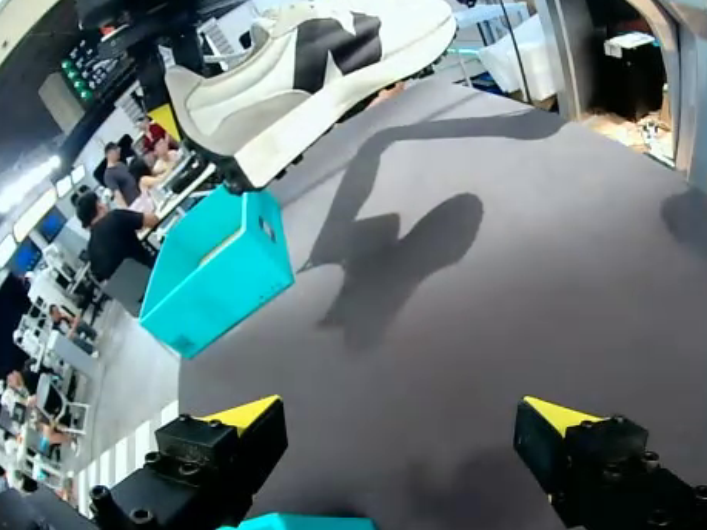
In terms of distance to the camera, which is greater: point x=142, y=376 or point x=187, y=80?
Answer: Point x=142, y=376
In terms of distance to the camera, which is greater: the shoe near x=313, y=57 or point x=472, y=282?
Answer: Point x=472, y=282
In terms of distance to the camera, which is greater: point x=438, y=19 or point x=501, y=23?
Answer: Point x=501, y=23
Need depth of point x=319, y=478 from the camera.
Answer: 32.4 cm
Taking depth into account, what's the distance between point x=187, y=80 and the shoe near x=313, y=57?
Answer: 9.4 cm
